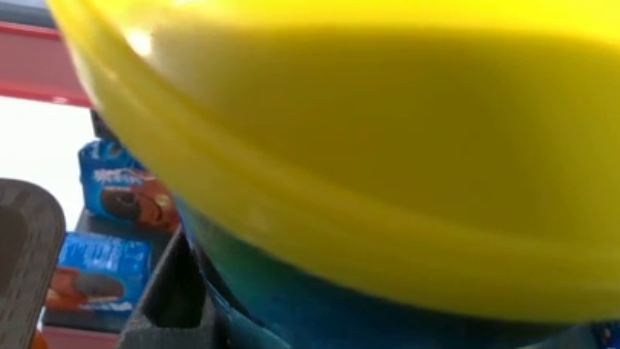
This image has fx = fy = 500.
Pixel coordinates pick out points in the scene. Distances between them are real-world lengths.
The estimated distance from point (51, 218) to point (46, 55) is 8 centimeters.
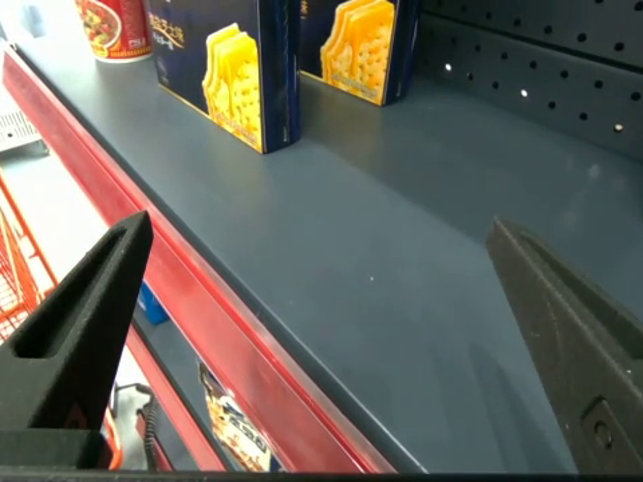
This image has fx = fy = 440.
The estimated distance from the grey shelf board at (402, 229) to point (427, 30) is 22 centimeters.
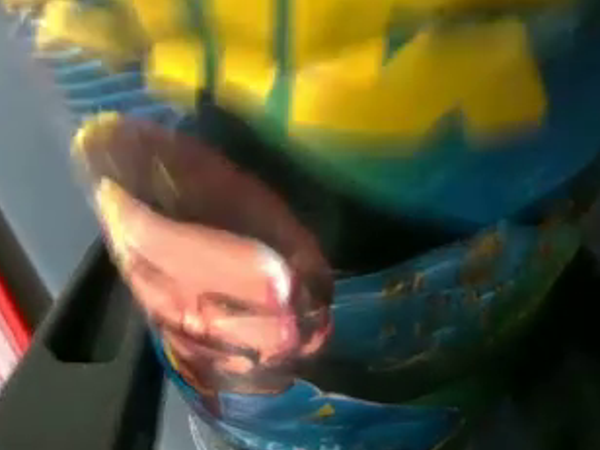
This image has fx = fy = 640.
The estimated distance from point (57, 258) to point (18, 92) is 7 centimeters.
